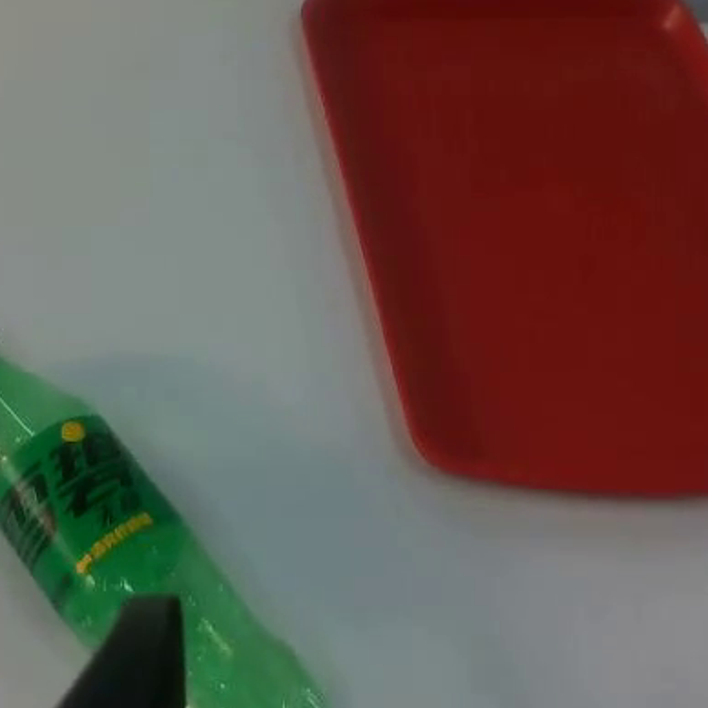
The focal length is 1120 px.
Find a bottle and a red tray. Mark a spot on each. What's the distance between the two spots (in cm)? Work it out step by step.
Bottle: at (75, 506), depth ≈ 42.7 cm
Red tray: at (566, 188), depth ≈ 62.3 cm
Difference across the image ≈ 29.0 cm
Depth difference = 62.3 - 42.7 = 19.6 cm
Distance = sqrt(difference across the image^2 + depth difference^2) = sqrt(29.0^2 + 19.6^2) = 35.0 cm
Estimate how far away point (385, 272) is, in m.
0.566
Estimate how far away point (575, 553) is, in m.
0.495
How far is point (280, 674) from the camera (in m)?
0.412
